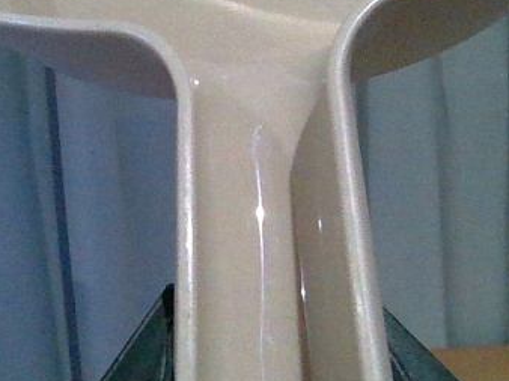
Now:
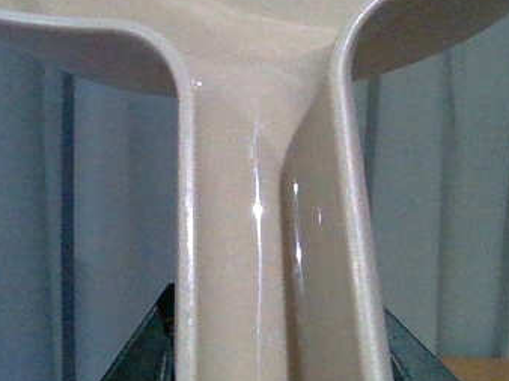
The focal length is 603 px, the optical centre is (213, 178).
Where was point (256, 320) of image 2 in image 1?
moved
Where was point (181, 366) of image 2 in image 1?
on the gripper
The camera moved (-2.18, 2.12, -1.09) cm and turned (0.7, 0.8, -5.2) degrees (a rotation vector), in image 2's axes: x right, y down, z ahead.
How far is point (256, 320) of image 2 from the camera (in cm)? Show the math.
In image 1: it moved, so can't triangulate
Depth ≈ 9.1 cm
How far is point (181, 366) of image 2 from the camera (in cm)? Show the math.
In image 1: it moves with the camera, so can't triangulate
Depth ≈ 7.7 cm
